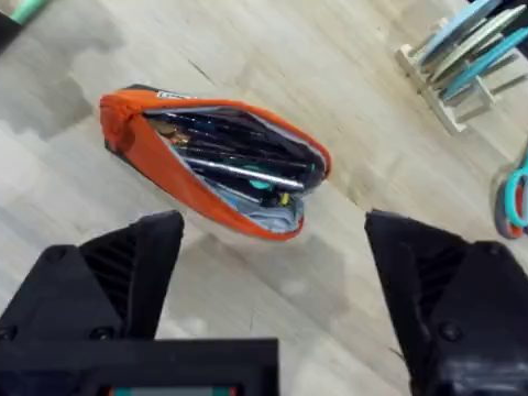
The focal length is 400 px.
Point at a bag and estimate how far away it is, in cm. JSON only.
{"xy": [153, 143], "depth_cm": 34.6}
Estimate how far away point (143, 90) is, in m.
0.396
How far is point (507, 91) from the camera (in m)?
0.530
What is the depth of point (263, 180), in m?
0.405
